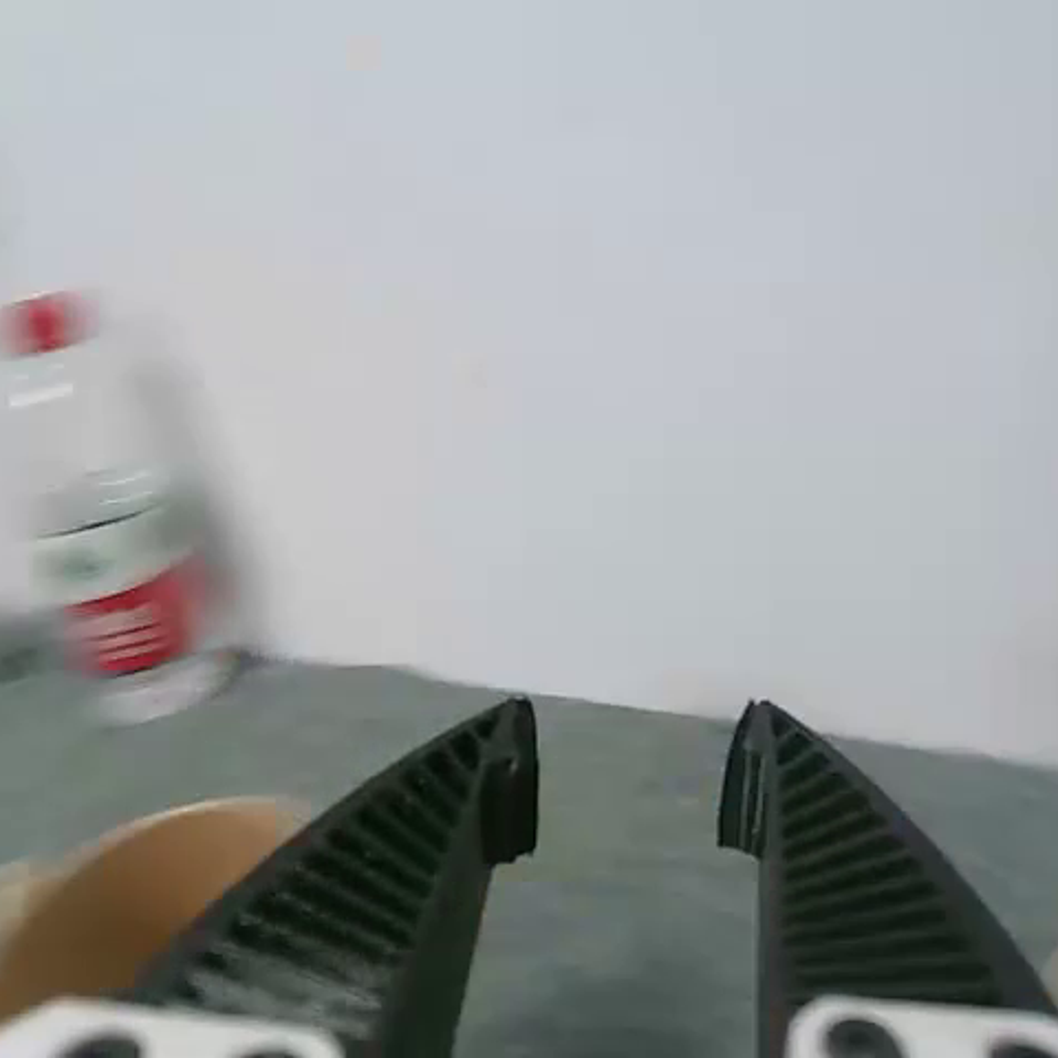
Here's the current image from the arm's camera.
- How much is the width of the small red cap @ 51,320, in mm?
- 26 millimeters
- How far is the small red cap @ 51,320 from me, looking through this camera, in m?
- 0.491 meters
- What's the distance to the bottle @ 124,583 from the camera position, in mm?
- 534 millimeters
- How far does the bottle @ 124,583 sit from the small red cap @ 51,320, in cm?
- 13.9 centimeters
